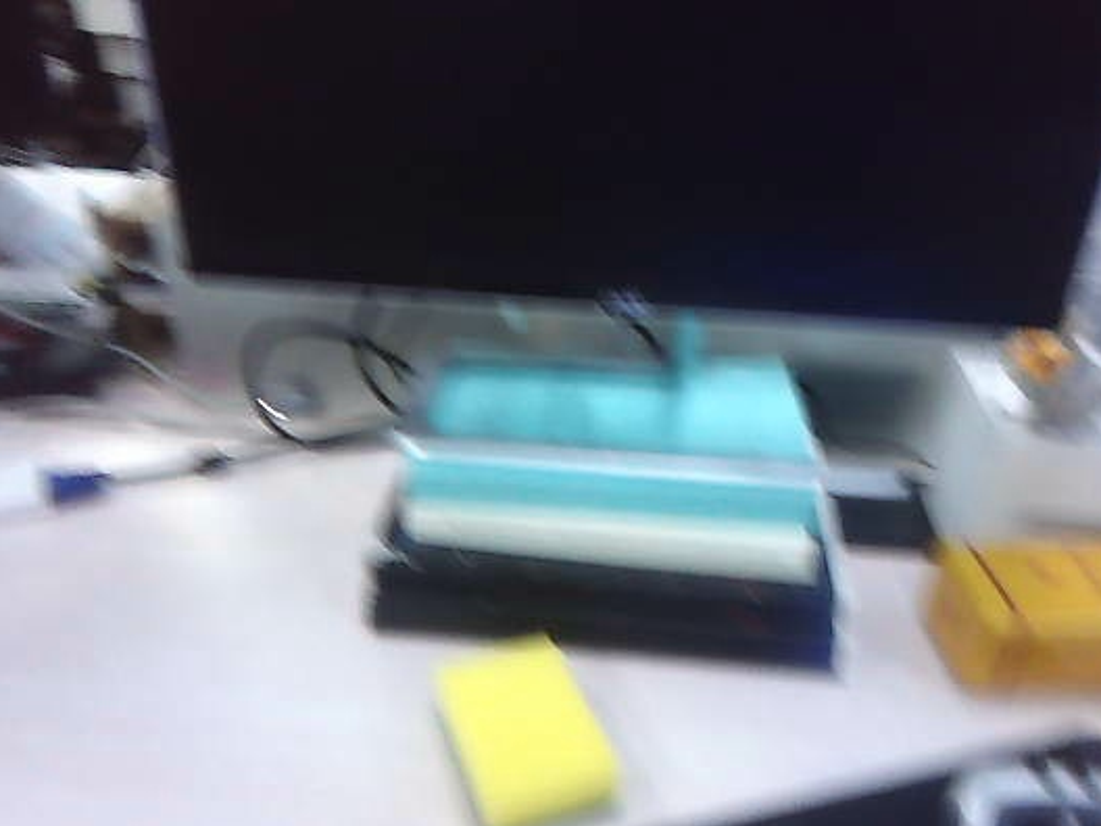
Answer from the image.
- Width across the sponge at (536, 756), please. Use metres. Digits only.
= 0.073
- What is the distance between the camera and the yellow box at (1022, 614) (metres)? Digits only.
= 0.547
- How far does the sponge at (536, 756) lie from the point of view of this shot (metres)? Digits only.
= 0.476
